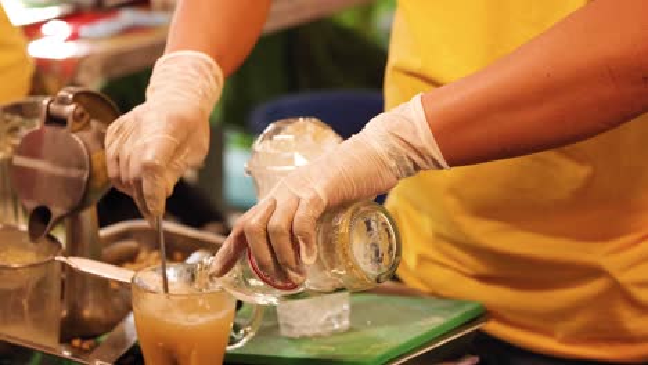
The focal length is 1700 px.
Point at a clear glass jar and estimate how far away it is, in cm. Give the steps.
Location: (337, 259)
Edges: (233, 295), (398, 232)
Span in the image = √((398 − 233)² + (295 − 232)²) = 177 px
Physical span ≈ 15.0 cm
Depth = focal length × physical span ÷ span in the image = 1700 × 15.0 ÷ 177 = 144.1 cm
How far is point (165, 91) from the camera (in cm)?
161.4
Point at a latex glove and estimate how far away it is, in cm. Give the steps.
Location: (328, 190)
Edges: (212, 273), (425, 120)
Span in the image = √((425 − 212)² + (273 − 120)²) = 262 px
Physical span ≈ 22.0 cm
Depth = focal length × physical span ÷ span in the image = 1700 × 22.0 ÷ 262 = 142.7 cm
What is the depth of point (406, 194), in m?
1.71
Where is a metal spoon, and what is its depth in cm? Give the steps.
Location: (162, 253)
Edges: (158, 217), (166, 293)
Span in the image = √((166 − 158)² + (293 − 217)²) = 76 px
Physical span ≈ 6.8 cm
Depth = focal length × physical span ÷ span in the image = 1700 × 6.8 ÷ 76 = 152.1 cm
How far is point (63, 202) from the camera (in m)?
1.62
